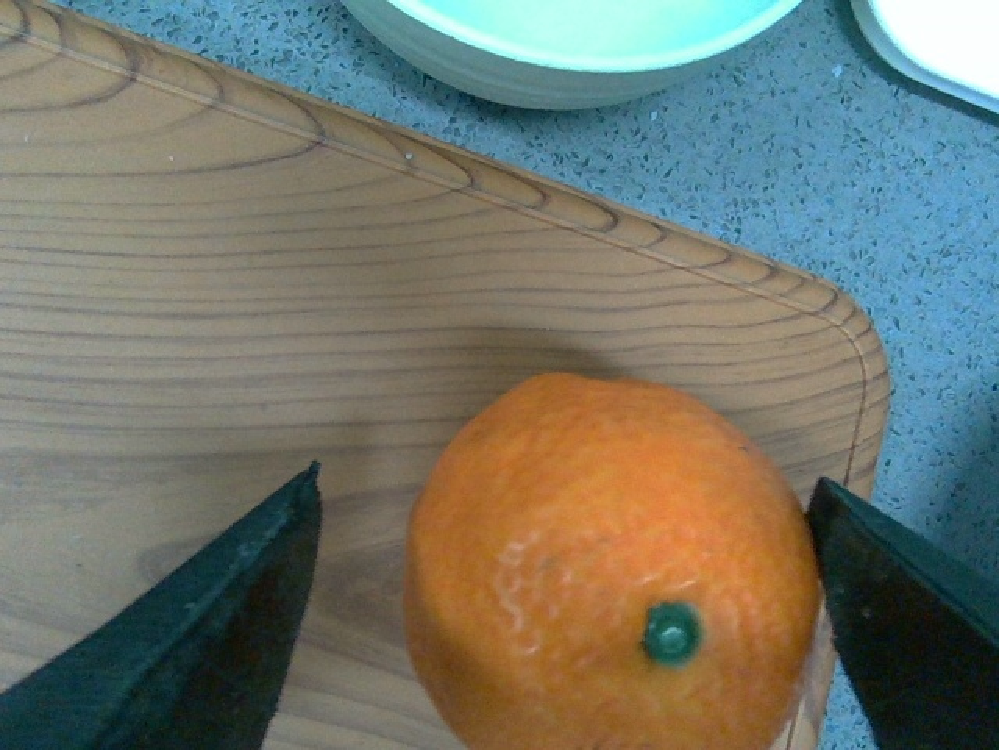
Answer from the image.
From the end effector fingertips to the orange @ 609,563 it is 22 mm.
